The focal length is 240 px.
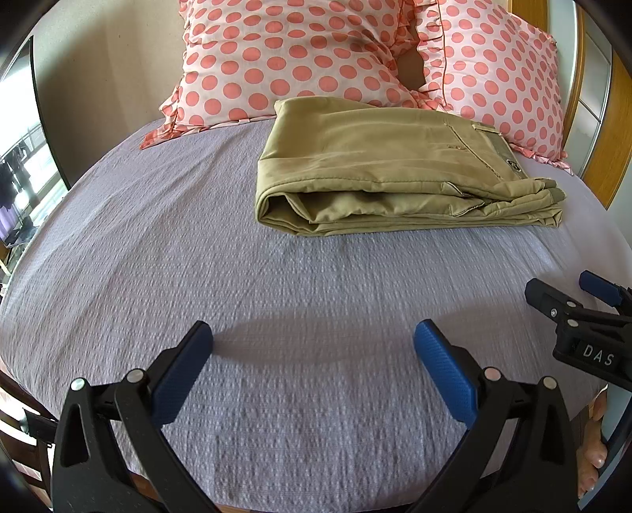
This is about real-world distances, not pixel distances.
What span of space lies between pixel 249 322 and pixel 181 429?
0.065 m

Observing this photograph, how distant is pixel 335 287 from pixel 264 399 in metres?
0.067

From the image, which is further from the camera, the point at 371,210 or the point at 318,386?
the point at 371,210

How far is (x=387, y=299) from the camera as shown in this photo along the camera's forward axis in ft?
0.403

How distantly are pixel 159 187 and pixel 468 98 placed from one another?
48.3 centimetres

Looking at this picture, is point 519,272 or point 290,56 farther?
point 290,56

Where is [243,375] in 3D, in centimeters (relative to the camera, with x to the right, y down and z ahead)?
(-3.2, 5.2, 9.7)

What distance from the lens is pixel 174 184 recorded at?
20.1cm

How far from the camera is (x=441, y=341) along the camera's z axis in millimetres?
85

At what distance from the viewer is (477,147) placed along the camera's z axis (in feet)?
0.755

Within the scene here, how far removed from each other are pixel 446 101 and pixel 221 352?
0.494 m

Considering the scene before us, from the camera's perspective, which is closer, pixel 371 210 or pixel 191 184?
pixel 371 210

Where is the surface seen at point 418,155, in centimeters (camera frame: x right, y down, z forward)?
(9.9, -9.9, 20.3)

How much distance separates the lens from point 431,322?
3.88 inches

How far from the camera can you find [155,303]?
116 mm

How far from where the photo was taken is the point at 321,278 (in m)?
0.132

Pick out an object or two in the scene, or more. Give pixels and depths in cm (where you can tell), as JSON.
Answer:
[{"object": "lavender bed sheet", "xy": [276, 299], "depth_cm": 12.3}, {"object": "window", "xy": [23, 166]}]

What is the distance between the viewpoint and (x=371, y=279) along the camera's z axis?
13.1 centimetres
